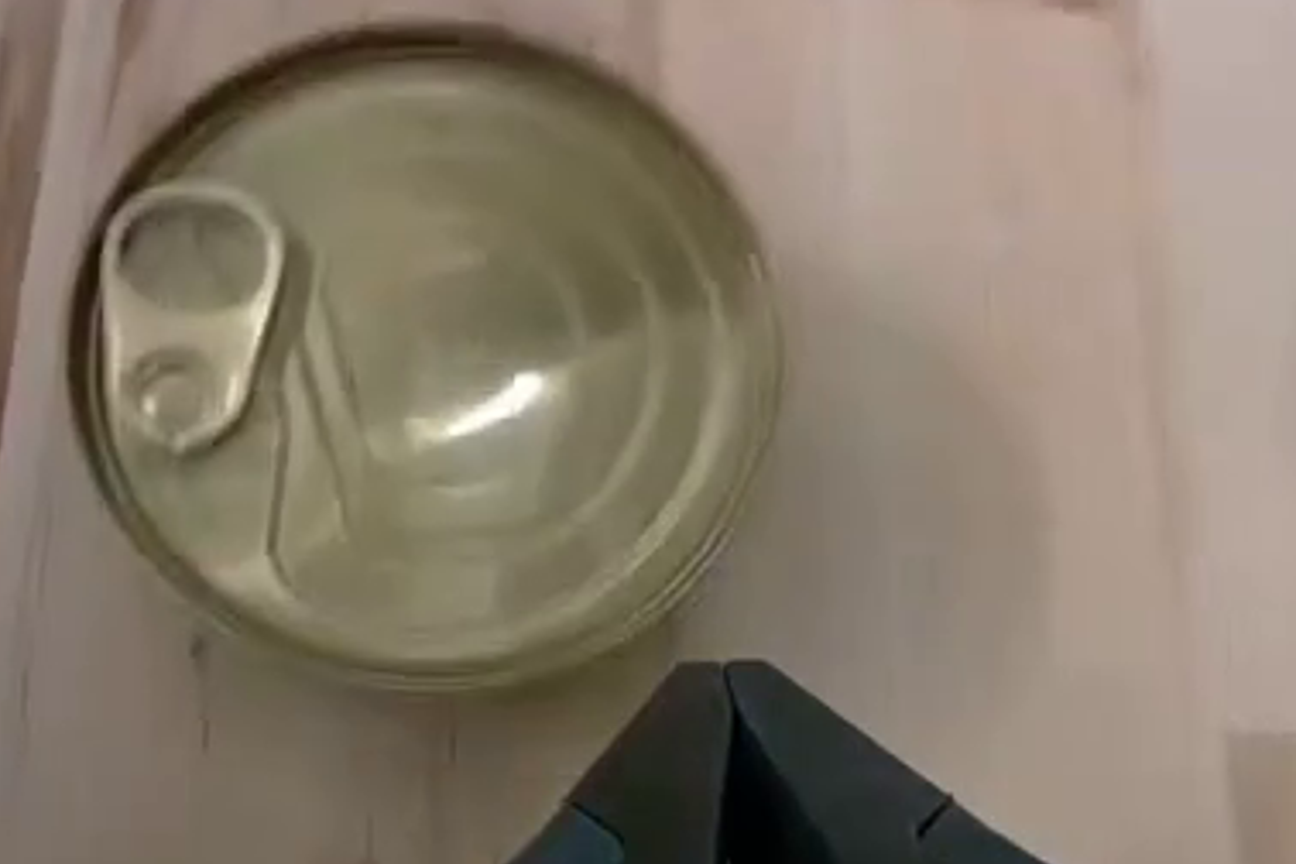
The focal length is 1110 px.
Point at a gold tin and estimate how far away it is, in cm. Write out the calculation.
Pixel: (430, 354)
Opposite edges: (99, 221), (745, 480)
Apparent size = sqrt((745 - 99)^2 + (480 - 221)^2) = 696 px
True size ≈ 8.2 cm
Distance from the camera = focal length * true size / apparent size = 1110 * 8.2 / 696 = 13.1 cm
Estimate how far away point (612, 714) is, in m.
0.159
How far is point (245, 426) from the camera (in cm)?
12.9
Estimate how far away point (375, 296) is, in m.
0.135
